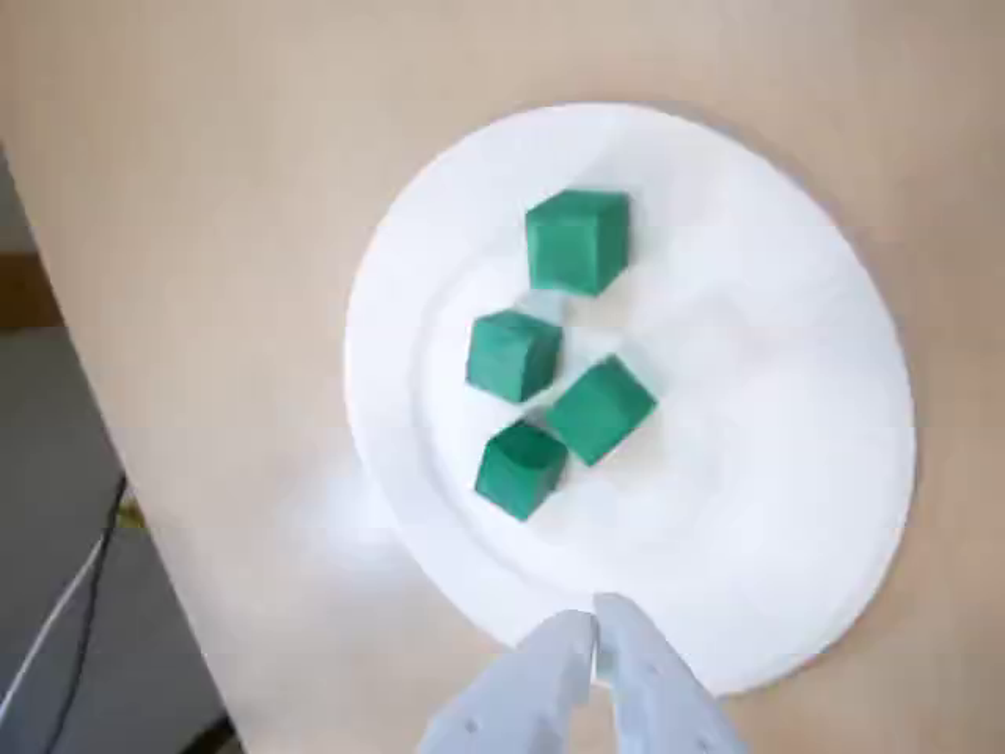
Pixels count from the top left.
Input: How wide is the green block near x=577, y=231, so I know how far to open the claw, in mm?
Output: Around 31 mm, I'd say.
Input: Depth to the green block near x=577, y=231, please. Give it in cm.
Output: 15.6 cm, roughly.
